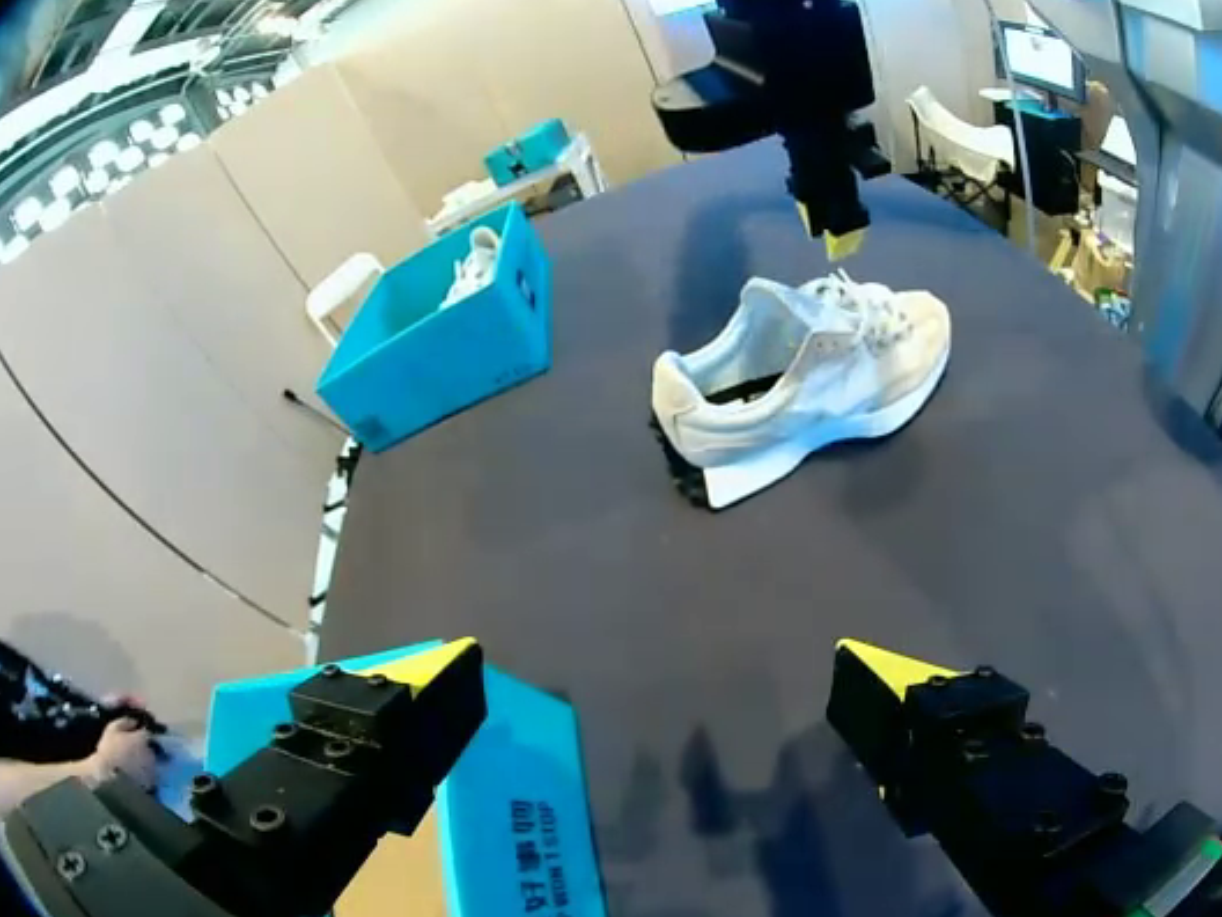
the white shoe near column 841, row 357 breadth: 5 inches
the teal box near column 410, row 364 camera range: 21 inches
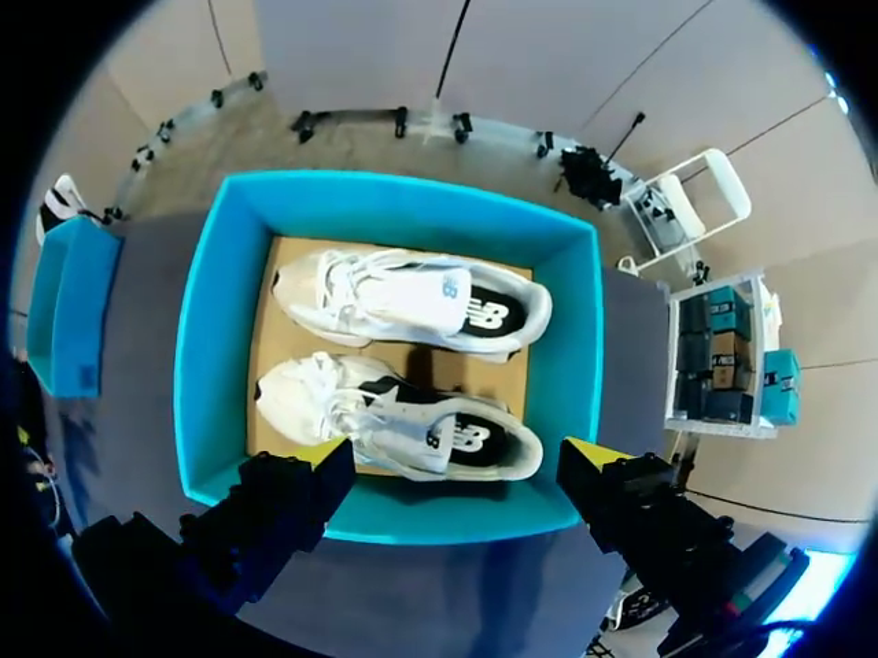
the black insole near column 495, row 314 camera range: 12 inches
